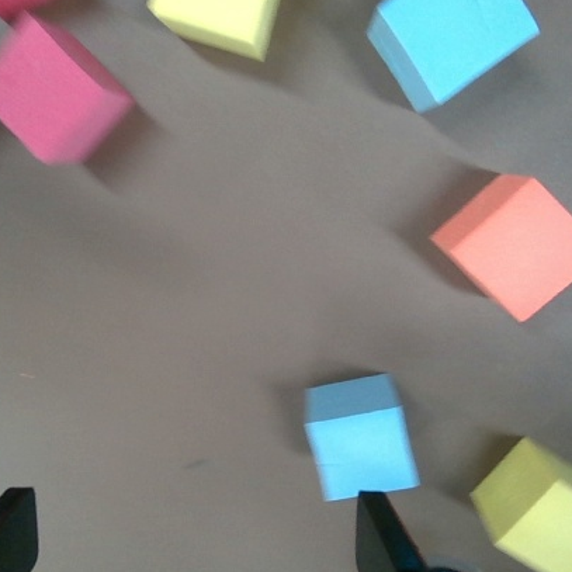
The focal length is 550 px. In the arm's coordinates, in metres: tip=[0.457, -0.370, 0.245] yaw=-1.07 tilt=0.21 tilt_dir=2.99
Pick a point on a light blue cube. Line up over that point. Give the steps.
Light blue cube: pixel (361, 436)
Spot straight below the gripper: (260, 314)
Offset right in the picture ≈ 0.071 m
Offset up in the picture ≈ -0.064 m
Picture right, in the arm's axes = (cos(yaw), sin(yaw)) = (cos(-1.07), sin(-1.07)) = (0.480, -0.877)
Picture up, in the arm's axes = (-sin(yaw), cos(yaw)) = (0.877, 0.480)
Move = offset right × picture right + offset up × picture up = 0.071 × (0.480, -0.877) + (-0.064) × (0.877, 0.480) = (-0.022, -0.093) m
New position = tip + move = (0.457, -0.370) + (-0.022, -0.093) = (0.435, -0.463) m
Length of the move = √((-0.022)² + (-0.093)²) = 0.096 m
Lined up to begin with (within 0.02 m)? 0.096 ≥ 0.02, so no
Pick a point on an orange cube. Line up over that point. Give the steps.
Orange cube: pixel (516, 246)
Spot straight below the gripper: (260, 314)
Offset right in the picture ≈ 0.152 m
Offset up in the picture ≈ 0.059 m
Picture right, in the arm's axes = (cos(yaw), sin(yaw)) = (cos(-1.07), sin(-1.07)) = (0.480, -0.877)
Picture up, in the arm's axes = (-sin(yaw), cos(yaw)) = (0.877, 0.480)
Move = offset right × picture right + offset up × picture up = 0.152 × (0.480, -0.877) + 0.059 × (0.877, 0.480) = (0.125, -0.105) m
New position = tip + move = (0.457, -0.370) + (0.125, -0.105) = (0.582, -0.475) m
Length of the move = √(0.125² + (-0.105)²) = 0.163 m
Lined up to begin with (within 0.02 m)? 0.163 ≥ 0.02, so no
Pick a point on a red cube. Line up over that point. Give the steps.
Red cube: pixel (51, 87)
Spot straight below the gripper: (260, 314)
Offset right in the picture ≈ -0.119 m
Offset up in the picture ≈ 0.153 m
Picture right, in the arm's axes = (cos(yaw), sin(yaw)) = (cos(-1.07), sin(-1.07)) = (0.480, -0.877)
Picture up, in the arm's axes = (-sin(yaw), cos(yaw)) = (0.877, 0.480)
Move = offset right × picture right + offset up × picture up = -0.119 × (0.480, -0.877) + 0.153 × (0.877, 0.480) = (0.077, 0.178) m
New position = tip + move = (0.457, -0.370) + (0.077, 0.178) = (0.534, -0.192) m
Length of the move = √(0.077² + 0.178²) = 0.194 m
Lined up to begin with (within 0.02 m)? 0.194 ≥ 0.02, so no
